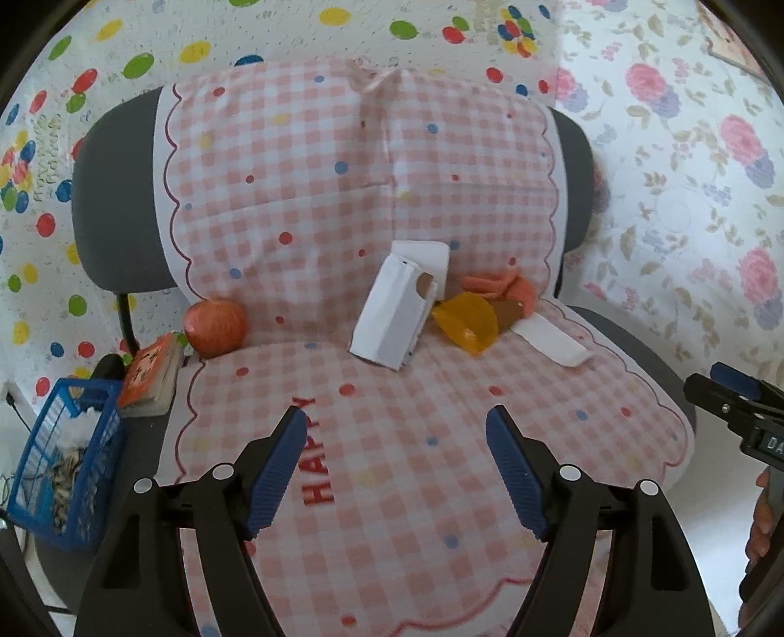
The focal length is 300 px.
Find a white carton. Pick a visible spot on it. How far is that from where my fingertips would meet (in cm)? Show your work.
Where the fingertips would meet: pixel (393, 412), depth ≈ 13.1 cm
White carton: pixel (397, 314), depth ≈ 33.4 cm
Forward = object depth - fingertip depth = 33.4 - 13.1 = 20.3 cm
Right of the fingertips ≈ 0.4 cm
Down from the fingertips ≈ -5.6 cm
Total distance = √(forward² + right² + down²) = √(20.3² + 0.4² + (-5.6)²) = 21.1 cm
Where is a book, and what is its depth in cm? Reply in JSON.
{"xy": [152, 375], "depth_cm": 24.1}
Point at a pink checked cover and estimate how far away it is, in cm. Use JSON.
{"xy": [392, 441], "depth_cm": 23.1}
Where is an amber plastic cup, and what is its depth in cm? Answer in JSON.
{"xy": [465, 321], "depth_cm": 35.9}
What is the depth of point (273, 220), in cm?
29.7
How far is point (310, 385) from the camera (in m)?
0.29
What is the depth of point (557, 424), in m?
0.26
